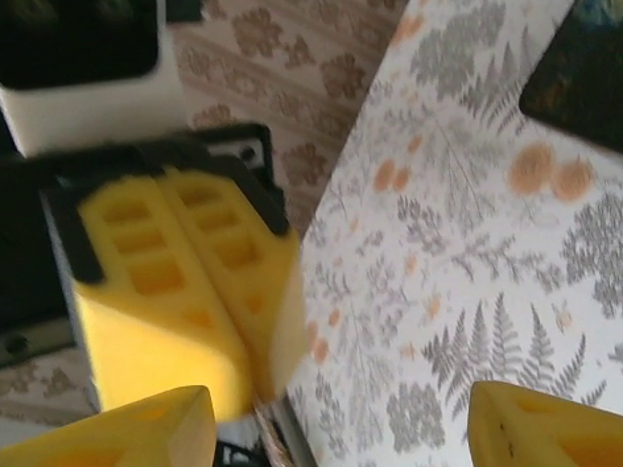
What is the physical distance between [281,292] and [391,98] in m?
0.539

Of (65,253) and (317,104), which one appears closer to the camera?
(65,253)

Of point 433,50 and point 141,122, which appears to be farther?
point 433,50

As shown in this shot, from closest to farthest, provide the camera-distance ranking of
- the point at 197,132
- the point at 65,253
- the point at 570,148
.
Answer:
the point at 65,253 → the point at 197,132 → the point at 570,148

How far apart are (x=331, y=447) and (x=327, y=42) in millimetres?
531

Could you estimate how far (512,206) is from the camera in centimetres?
36.5

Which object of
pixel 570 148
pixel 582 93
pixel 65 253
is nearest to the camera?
pixel 65 253

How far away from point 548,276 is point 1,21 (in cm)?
30.6

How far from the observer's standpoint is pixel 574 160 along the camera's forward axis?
326 mm

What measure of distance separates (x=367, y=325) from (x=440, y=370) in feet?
0.400

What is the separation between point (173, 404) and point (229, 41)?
67.8 cm

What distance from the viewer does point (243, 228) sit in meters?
0.124

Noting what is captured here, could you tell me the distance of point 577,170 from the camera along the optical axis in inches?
12.64

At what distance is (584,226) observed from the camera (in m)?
0.304

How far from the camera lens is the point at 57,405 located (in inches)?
29.65

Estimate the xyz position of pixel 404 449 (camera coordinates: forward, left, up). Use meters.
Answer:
(0.389, -0.070, -0.161)

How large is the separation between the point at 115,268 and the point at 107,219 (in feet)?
0.059

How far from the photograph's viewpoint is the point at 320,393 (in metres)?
0.533

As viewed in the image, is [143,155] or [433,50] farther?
[433,50]

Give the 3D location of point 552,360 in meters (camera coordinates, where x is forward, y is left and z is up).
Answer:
(0.296, -0.140, -0.074)

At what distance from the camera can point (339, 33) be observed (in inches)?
28.67

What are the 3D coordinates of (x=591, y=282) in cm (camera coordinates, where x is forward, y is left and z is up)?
(28.8, -16.0, -2.8)

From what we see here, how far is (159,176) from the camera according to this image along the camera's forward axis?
0.445 feet
